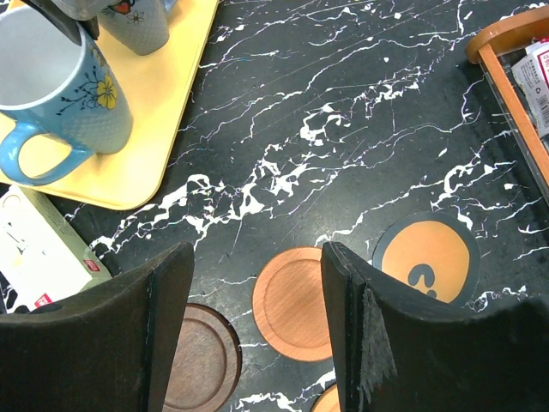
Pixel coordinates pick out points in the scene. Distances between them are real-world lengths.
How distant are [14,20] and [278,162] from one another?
8.53 inches

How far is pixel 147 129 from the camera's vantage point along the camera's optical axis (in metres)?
0.32

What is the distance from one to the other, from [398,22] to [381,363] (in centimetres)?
33.9

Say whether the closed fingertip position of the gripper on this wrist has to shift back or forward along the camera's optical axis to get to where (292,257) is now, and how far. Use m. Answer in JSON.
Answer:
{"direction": "forward", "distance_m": 0.128}

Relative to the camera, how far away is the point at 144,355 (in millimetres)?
90

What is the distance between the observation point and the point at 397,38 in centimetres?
31.7

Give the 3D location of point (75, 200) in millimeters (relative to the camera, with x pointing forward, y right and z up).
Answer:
(315, -188, 8)

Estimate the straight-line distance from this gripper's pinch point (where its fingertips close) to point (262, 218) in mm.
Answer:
146

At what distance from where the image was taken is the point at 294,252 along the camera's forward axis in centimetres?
27.8

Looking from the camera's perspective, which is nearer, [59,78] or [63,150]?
[59,78]

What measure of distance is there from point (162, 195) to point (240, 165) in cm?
7.7

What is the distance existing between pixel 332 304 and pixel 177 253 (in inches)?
2.37

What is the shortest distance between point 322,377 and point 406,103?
245mm

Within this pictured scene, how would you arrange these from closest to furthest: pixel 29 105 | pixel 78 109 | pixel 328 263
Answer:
pixel 328 263 < pixel 29 105 < pixel 78 109

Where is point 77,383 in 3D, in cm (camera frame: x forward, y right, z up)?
(6.1, -3.6, -3.2)

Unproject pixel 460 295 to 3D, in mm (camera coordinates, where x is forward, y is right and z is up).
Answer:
(266, 147, -69)

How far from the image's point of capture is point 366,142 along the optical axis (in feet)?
0.98

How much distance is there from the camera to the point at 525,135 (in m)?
0.26

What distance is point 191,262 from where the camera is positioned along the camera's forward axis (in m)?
0.14

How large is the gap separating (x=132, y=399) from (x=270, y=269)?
0.649ft

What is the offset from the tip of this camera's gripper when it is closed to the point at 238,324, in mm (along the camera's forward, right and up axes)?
(129, -22, -79)

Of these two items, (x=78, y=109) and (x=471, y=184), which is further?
(x=471, y=184)

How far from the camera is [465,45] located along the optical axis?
30.9 cm

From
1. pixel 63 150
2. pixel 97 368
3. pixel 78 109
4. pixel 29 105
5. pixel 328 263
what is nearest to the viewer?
pixel 97 368

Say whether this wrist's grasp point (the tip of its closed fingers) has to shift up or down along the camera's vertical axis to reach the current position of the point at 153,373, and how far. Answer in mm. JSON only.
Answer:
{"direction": "down", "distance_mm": 31}

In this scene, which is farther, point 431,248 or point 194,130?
point 194,130

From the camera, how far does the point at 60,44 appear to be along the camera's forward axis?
253 mm
